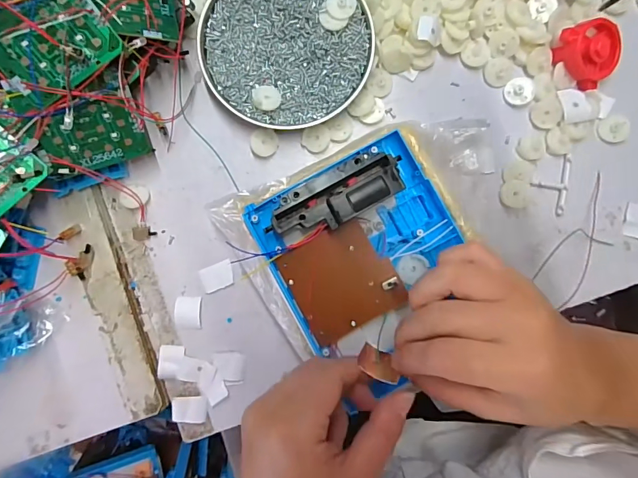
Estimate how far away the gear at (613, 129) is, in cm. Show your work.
Opposite edges: (596, 129), (630, 129)
Physical span ≈ 2.8 cm
Apparent span = 630 - 596 = 34 px
Focal length ≈ 410 px
Distance from the camera = focal length × physical span / apparent span = 410 × 2.8 / 34 = 33.8 cm
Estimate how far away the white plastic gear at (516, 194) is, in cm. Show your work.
Opposite edges: (499, 194), (529, 194)
Physical span ≈ 2.5 cm
Apparent span = 529 - 499 = 30 px
Distance from the camera = focal length × physical span / apparent span = 410 × 2.5 / 30 = 34.2 cm
